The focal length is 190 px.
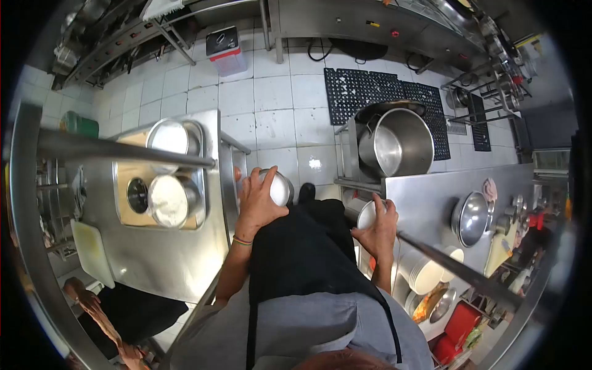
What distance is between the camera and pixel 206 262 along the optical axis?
1.829ft

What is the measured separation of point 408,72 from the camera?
4.362 feet

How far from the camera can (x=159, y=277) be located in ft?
1.734

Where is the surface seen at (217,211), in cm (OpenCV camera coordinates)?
(-23.4, 10.4, 55.0)

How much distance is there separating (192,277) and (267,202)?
443mm

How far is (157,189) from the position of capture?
454 mm

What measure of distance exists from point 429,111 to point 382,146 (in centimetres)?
92.2

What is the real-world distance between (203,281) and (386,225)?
627 mm

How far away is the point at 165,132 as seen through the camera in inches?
17.06

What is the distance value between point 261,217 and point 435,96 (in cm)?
197.4

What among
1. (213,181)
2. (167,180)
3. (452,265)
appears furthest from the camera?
(213,181)

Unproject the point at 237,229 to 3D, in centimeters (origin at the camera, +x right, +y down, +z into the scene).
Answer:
(-12.2, 11.4, 39.7)

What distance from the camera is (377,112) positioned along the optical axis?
77.8 cm

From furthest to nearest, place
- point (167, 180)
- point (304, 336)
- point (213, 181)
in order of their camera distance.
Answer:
point (213, 181)
point (167, 180)
point (304, 336)

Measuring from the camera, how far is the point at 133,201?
48.3 cm

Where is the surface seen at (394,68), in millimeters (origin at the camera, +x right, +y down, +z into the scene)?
(912, -994, 1332)

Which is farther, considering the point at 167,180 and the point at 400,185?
the point at 400,185

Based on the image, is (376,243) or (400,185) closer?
(376,243)

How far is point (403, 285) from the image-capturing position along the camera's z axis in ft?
1.843

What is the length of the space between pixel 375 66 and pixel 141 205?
5.973 feet

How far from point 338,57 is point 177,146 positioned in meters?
1.439

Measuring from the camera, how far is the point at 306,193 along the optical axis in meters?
1.356

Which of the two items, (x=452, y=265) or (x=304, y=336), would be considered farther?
(x=452, y=265)
